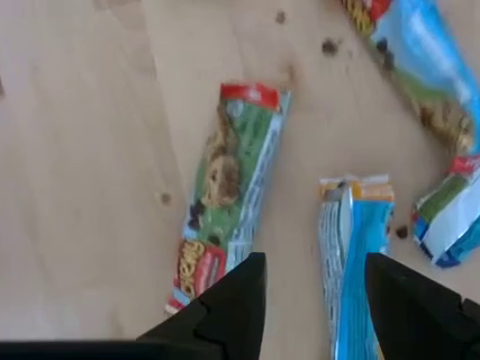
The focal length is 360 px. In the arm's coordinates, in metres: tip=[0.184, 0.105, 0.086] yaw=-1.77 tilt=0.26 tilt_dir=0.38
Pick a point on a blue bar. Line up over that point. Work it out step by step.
Blue bar: at (353, 270)
Where the gripper would land: (324, 221)
Error right in the picture ≈ 0.015 m
Error up in the picture ≈ -0.024 m
Picture right, in the arm's axes = (cos(yaw), sin(yaw)) = (cos(-1.77), sin(-1.77)) = (-0.198, -0.980)
Picture up, in the arm's axes = (-sin(yaw), cos(yaw)) = (0.980, -0.198)
Move = error right * picture right + error up * picture up = 0.015 * (-0.198, -0.980) + (-0.024) * (0.980, -0.198) = (-0.026, -0.010) m
Goal = tip + move = (0.184, 0.105) + (-0.026, -0.010) = (0.158, 0.095) m
Length of the move = sqrt((-0.026)^2 + (-0.010)^2) = 0.028 m
Lined up to begin with (within 0.02 m)? 0.028 >= 0.02, so no
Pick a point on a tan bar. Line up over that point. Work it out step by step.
Tan bar: at (219, 197)
Where the gripper would land: (324, 221)
Error right in the picture ≈ -0.053 m
Error up in the picture ≈ 0.011 m
Picture right, in the arm's axes = (cos(yaw), sin(yaw)) = (cos(-1.77), sin(-1.77)) = (-0.198, -0.980)
Picture up, in the arm's axes = (-sin(yaw), cos(yaw)) = (0.980, -0.198)
Move = error right * picture right + error up * picture up = -0.053 * (-0.198, -0.980) + 0.011 * (0.980, -0.198) = (0.021, 0.050) m
Goal = tip + move = (0.184, 0.105) + (0.021, 0.050) = (0.205, 0.155) m
Length of the move = sqrt(0.021^2 + 0.050^2) = 0.054 m
Lined up to begin with (within 0.02 m)? 0.054 >= 0.02, so no
